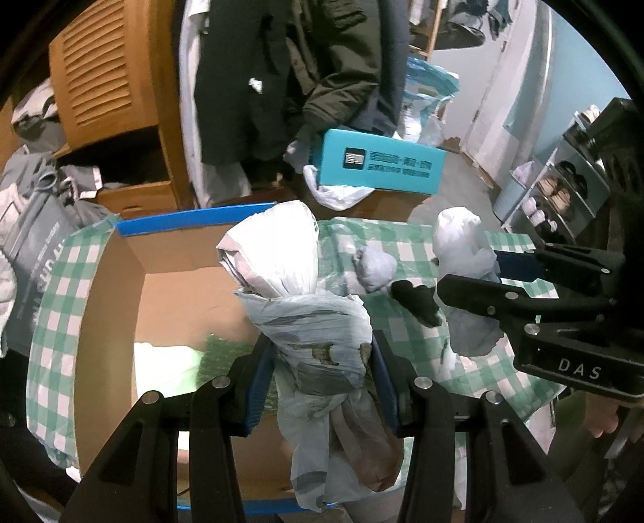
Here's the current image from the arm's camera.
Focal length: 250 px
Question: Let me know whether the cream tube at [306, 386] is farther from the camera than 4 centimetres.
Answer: I can't find the cream tube in this picture.

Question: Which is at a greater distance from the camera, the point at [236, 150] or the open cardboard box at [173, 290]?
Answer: The point at [236, 150] is further.

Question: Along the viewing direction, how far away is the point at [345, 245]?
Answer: 37.4 centimetres from the camera.

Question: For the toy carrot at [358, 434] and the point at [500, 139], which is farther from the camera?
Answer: I don't see the toy carrot anywhere in the frame.

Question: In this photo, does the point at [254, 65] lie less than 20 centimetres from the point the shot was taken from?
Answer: nope

